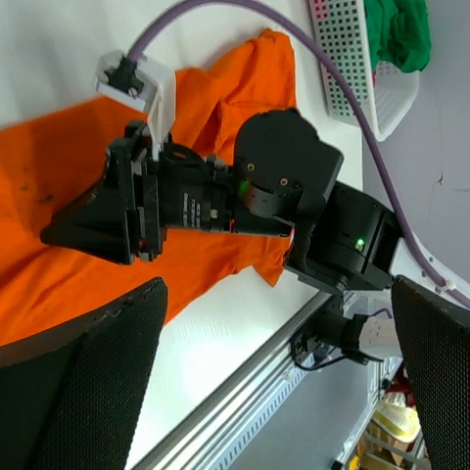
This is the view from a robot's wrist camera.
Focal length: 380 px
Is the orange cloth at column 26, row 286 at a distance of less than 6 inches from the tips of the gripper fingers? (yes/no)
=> no
